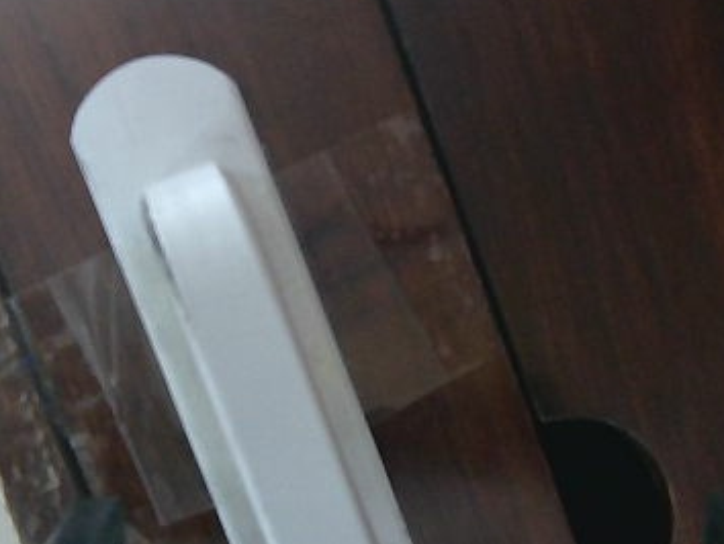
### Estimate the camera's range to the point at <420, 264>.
Close to 6.8 in.

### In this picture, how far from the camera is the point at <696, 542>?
It's about 7.2 in away.

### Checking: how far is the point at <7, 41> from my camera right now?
Close to 6.4 in.

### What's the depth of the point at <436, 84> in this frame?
6.8 in, roughly.

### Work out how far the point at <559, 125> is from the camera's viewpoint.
The depth is 6.9 in.

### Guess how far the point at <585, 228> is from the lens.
I'd estimate 7.0 in.

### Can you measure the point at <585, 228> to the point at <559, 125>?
Just about 0.8 in.

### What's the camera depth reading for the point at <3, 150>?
Its depth is about 6.4 in.

